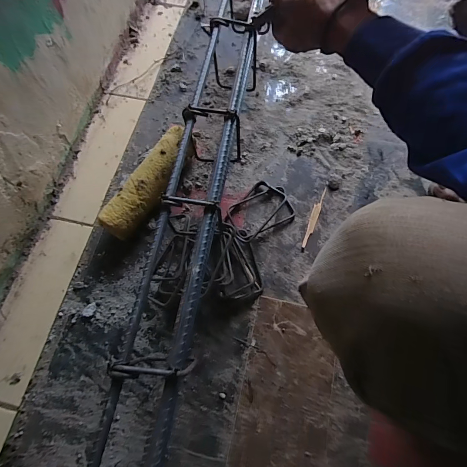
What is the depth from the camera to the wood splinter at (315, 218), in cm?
55.8
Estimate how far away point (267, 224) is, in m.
0.54
